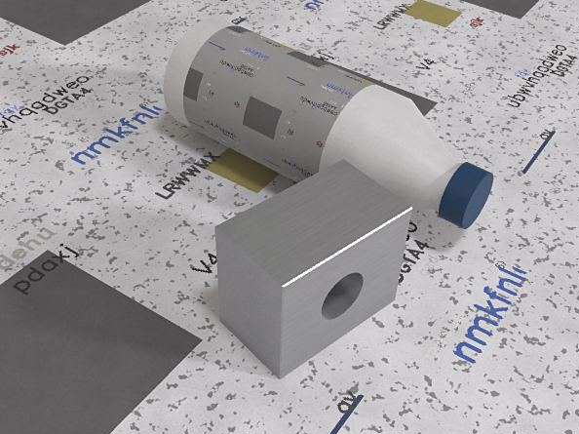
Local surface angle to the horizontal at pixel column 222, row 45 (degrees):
18 deg
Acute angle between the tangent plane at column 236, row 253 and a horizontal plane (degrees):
89 deg
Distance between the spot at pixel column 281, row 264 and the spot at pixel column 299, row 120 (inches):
4 in
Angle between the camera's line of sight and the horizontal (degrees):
42 deg
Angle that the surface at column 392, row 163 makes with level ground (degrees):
58 deg
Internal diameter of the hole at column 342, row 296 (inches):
1 in
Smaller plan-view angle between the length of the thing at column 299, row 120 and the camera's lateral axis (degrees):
38 deg
